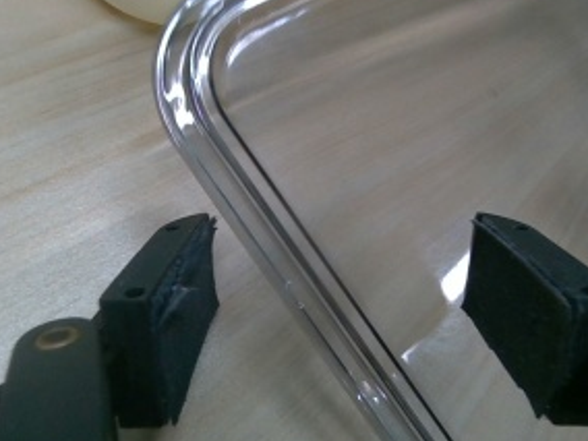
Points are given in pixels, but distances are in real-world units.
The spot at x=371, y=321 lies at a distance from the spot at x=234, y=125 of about 7.0 centimeters.
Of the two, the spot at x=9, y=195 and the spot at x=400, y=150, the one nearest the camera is the spot at x=9, y=195.
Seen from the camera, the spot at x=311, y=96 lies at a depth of 15.5 centimeters.
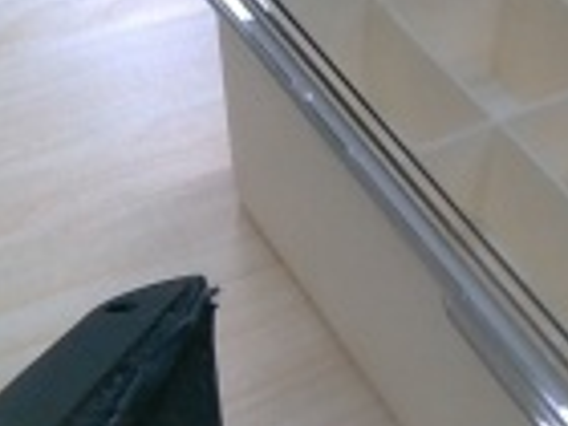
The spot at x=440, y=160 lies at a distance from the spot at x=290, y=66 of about 5.4 centimeters.
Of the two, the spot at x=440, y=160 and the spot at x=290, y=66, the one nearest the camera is the spot at x=290, y=66.
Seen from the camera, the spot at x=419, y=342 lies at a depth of 19.2 centimeters.
